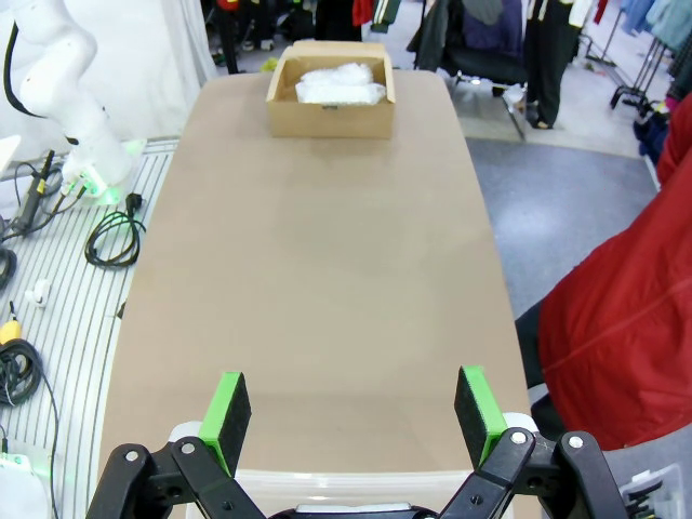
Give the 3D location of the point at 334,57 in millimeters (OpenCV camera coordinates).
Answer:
(-27, -462, 783)

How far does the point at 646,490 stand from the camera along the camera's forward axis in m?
1.02

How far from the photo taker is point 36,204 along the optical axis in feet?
2.65

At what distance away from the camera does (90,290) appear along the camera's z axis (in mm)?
723

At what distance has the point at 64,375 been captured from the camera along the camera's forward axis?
622 mm

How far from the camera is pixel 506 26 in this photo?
1940 millimetres

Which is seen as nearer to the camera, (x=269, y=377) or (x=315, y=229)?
(x=269, y=377)

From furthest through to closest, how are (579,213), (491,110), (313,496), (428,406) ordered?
(491,110) > (579,213) > (428,406) > (313,496)

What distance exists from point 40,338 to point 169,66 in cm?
149.6

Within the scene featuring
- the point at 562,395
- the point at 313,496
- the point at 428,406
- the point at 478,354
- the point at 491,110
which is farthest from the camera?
the point at 491,110

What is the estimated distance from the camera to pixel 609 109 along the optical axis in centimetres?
246.9

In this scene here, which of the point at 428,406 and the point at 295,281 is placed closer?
the point at 428,406

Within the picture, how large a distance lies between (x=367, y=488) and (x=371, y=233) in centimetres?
38.3

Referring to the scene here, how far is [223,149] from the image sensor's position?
743mm

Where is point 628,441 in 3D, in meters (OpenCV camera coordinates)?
(0.476, 0.293, 0.497)

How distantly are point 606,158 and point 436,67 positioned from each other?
1262 mm

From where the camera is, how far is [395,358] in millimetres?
521

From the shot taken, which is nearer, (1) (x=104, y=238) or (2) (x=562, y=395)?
(2) (x=562, y=395)

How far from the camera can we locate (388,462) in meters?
0.45

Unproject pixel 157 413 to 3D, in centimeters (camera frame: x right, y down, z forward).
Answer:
(-25.9, 19.8, 47.1)

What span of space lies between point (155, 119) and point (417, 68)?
1.54 metres

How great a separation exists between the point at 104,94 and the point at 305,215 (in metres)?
1.78

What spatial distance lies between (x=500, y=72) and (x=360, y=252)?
1.80 metres
